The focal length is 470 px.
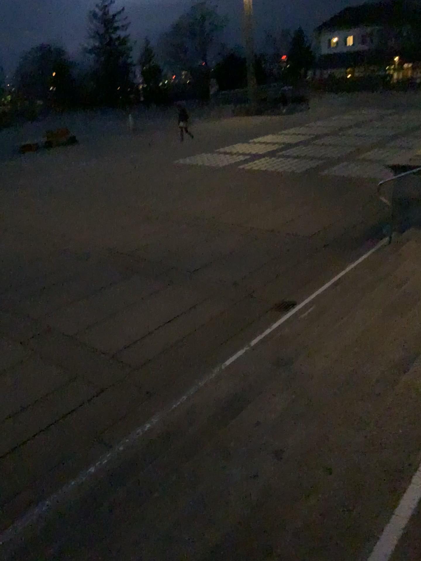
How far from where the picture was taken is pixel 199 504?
7.56 ft

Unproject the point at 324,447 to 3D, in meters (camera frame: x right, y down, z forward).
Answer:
(0.57, 0.86, 2.31)

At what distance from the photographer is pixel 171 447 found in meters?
3.09

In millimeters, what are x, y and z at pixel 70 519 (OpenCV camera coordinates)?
(-804, 1414, 2693)

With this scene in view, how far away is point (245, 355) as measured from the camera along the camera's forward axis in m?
4.26

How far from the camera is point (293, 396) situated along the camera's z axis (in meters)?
3.03

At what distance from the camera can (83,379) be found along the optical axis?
447 cm

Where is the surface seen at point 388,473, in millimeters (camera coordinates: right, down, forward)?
(743, 829, 1944)

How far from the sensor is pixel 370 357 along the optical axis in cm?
309

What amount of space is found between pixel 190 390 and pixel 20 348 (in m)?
2.10

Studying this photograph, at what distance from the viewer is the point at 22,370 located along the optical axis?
4.66 metres

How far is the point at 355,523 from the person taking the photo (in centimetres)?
176

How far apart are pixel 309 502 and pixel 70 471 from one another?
203cm

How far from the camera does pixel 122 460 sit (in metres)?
3.20

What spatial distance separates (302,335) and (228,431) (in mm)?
1474

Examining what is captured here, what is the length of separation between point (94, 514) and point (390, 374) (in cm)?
187

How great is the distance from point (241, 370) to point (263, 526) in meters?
2.00
